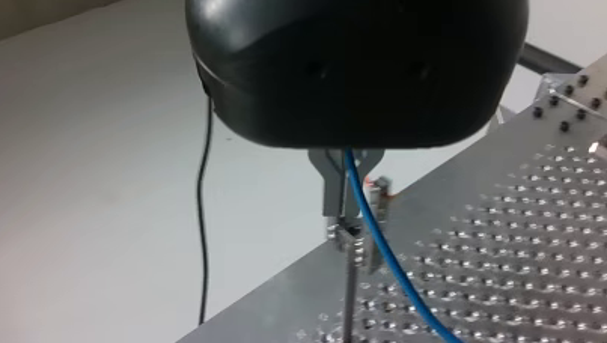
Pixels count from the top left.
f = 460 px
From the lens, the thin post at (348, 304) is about 26cm away.
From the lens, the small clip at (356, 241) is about 22cm away.
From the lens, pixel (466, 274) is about 34cm away.
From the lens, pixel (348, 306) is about 27cm away.
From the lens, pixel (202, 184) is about 137cm away.
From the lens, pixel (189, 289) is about 113cm away.
